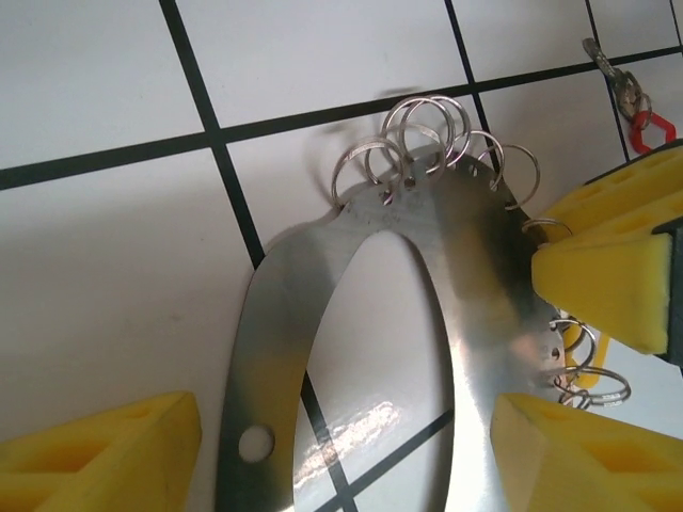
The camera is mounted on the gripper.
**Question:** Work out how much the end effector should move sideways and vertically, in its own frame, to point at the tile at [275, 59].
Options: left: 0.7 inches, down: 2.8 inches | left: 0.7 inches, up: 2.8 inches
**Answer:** left: 0.7 inches, up: 2.8 inches

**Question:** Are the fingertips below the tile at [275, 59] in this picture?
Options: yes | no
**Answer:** yes

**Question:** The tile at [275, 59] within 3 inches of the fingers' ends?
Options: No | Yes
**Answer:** No

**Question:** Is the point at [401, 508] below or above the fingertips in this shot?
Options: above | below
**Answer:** below

